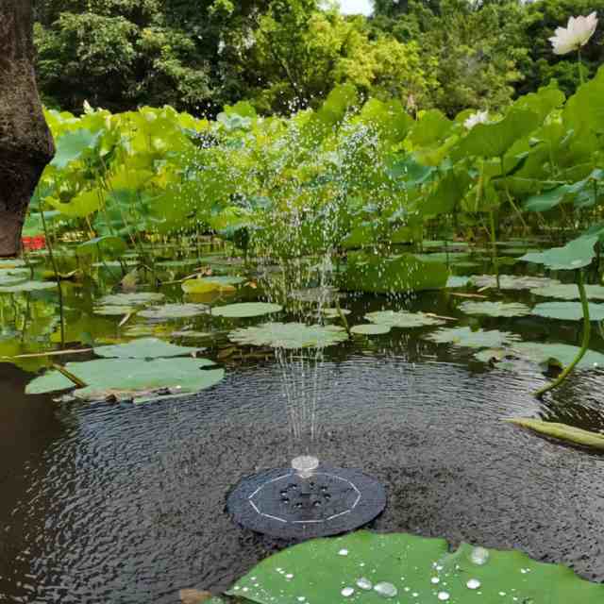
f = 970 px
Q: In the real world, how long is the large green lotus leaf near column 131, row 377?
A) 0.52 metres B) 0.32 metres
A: B
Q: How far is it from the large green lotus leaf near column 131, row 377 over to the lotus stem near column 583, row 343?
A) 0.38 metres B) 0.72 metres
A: B
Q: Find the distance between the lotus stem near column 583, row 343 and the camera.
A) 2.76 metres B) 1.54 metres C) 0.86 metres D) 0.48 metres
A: B
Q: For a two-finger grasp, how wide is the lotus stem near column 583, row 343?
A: 0.01 metres
